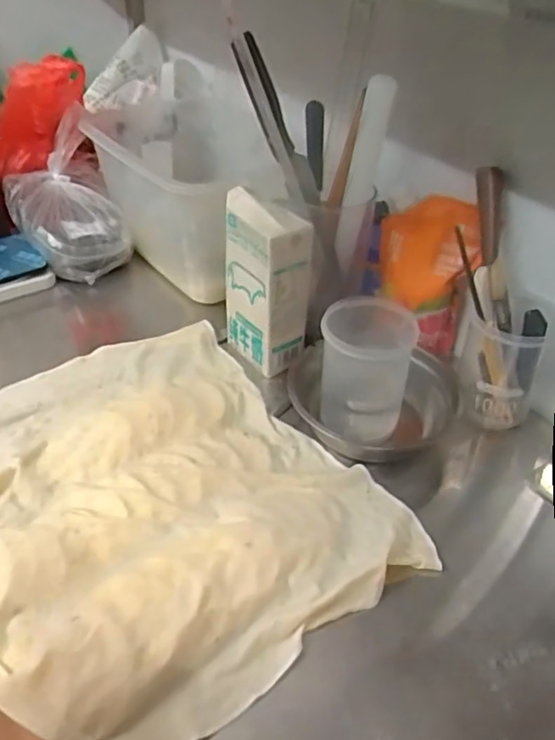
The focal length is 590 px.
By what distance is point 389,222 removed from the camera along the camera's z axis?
0.683 m

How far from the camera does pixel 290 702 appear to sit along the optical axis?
17.72 inches

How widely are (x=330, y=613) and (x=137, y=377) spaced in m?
0.381

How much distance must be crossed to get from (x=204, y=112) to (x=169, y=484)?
67.6cm

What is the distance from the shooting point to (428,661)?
1.579 ft

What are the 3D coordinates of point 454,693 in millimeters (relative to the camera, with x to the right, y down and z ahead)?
(138, 253, 463)

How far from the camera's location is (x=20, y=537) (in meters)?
0.527

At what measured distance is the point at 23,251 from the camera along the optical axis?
2.982 feet

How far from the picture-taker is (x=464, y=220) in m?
0.657

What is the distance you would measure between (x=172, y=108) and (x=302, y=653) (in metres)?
0.876

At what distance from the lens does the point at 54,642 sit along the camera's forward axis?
0.458m

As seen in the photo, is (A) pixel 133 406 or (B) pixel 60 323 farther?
(B) pixel 60 323

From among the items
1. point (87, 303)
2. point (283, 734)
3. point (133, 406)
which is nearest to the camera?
point (283, 734)

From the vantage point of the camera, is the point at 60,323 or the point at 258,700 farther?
the point at 60,323

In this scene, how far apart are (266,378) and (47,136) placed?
62.2cm

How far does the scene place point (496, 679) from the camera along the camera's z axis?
1.545 feet

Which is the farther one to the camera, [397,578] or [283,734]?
[397,578]

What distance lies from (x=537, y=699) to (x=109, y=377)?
556 millimetres

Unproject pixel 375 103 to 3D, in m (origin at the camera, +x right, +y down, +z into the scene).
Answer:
(0.091, -0.247, 0.548)

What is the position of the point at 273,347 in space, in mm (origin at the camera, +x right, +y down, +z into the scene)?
(-5, -27, 721)

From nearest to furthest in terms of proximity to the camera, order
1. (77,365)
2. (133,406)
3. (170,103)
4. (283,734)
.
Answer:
1. (283,734)
2. (133,406)
3. (77,365)
4. (170,103)

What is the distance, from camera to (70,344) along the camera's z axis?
93.6cm

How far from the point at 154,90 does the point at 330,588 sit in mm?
885
